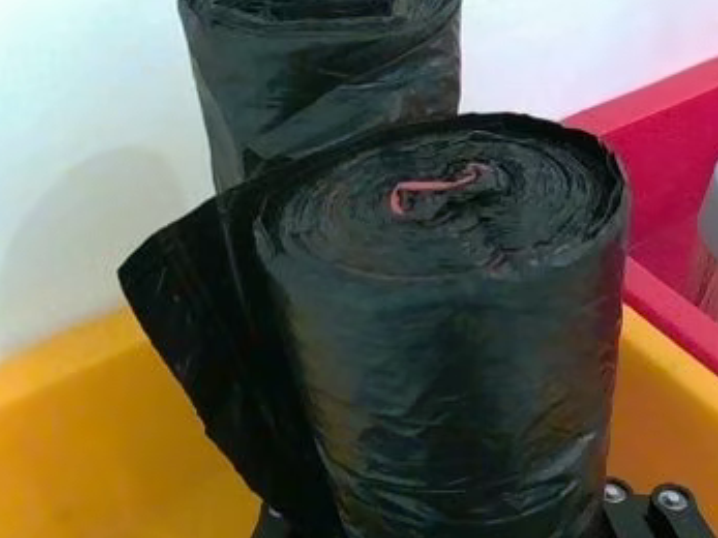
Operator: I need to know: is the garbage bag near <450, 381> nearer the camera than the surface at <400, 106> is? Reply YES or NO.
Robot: YES
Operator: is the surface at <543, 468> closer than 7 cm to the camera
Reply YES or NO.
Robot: NO
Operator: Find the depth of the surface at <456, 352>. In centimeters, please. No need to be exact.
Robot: Around 9 cm
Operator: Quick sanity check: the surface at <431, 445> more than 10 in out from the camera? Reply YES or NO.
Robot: NO
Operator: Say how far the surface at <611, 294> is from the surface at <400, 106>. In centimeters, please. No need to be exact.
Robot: Around 5 cm
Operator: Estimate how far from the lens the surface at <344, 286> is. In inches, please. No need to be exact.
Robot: Around 4 in
